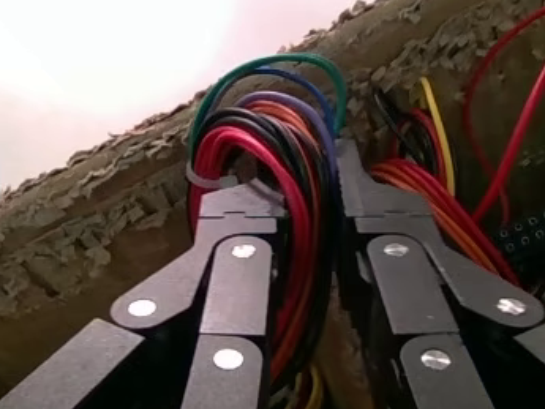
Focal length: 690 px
For the log: distance between pixel (32,89) and pixel (26,171), in inches? A rough figure will do.
about 4 inches
At what distance from the camera does pixel (248,22) appear, in inches? A rough figure will do.
about 24 inches
Estimate the distance from the camera to pixel (190,3). (in inches) A rough figure will do.
about 26 inches
Need depth of pixel (26,123) from the camera. (in inches) A rough figure will do.
about 25 inches
From this vantage point, how far off is pixel (32,89), in inches? A rough figure will do.
about 26 inches
Please verify whether the lens is less than 10 inches from pixel (26,171).
no
